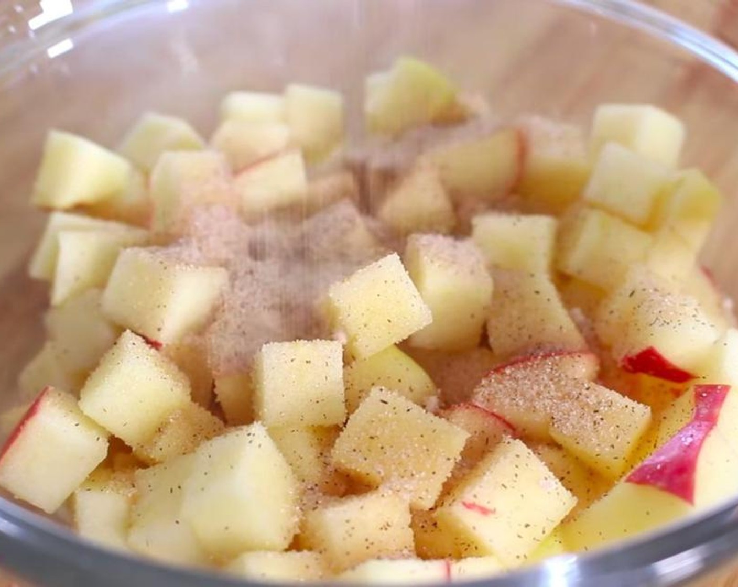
Input: How wide does the hand have to open to take the apple cube seen at 507,503? In centimetres, please. Return JSON.
Output: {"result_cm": 1.4}
